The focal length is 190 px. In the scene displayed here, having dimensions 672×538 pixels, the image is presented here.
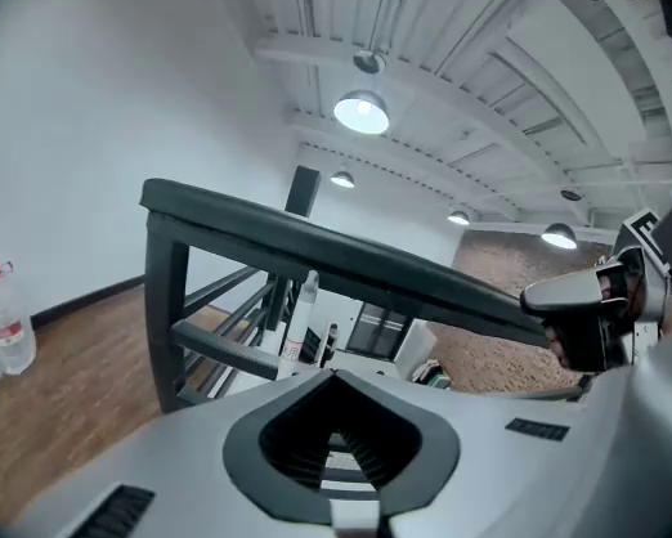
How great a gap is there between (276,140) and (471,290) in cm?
405.2

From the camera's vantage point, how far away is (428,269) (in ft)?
0.826

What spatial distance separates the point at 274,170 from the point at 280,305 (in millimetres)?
3408

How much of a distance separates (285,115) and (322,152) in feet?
6.648

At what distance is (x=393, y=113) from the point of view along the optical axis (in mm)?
2579

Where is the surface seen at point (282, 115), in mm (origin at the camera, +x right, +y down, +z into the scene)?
(-973, -2805, 2936)

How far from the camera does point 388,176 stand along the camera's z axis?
5281 millimetres

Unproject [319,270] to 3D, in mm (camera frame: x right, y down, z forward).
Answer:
(-21, 2, 247)

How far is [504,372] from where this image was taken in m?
3.142

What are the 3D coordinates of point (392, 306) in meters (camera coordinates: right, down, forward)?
(0.078, 0.053, 0.263)

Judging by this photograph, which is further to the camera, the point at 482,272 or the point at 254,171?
the point at 482,272

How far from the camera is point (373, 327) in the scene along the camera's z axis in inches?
264.82

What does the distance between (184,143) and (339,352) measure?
6844mm

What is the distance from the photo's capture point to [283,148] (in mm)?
3697

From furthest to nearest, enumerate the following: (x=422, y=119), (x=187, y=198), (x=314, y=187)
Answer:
(x=422, y=119), (x=314, y=187), (x=187, y=198)

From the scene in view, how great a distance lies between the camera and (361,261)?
0.797 ft

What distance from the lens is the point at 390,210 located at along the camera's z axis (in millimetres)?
5529

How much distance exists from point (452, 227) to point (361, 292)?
6.943 metres

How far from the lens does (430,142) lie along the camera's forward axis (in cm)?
302.8

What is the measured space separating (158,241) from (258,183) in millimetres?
3492

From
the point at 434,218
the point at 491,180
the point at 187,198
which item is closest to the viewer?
the point at 187,198

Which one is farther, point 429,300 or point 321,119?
point 321,119

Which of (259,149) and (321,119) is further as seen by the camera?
(321,119)
